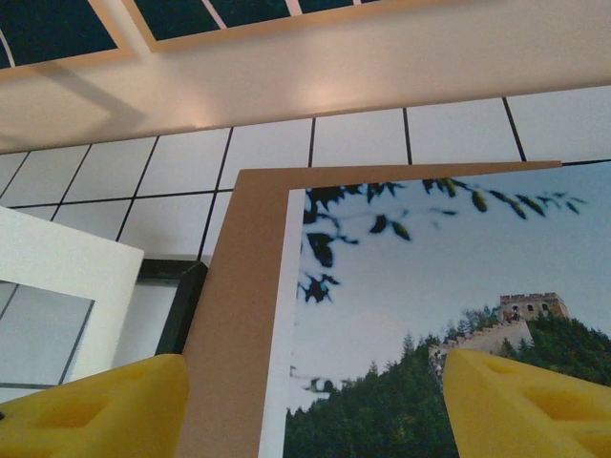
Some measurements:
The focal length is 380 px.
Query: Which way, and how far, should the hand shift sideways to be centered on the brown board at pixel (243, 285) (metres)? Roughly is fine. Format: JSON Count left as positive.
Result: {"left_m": 0.06}
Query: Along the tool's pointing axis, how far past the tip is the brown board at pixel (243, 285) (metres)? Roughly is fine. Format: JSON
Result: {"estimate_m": 0.20}
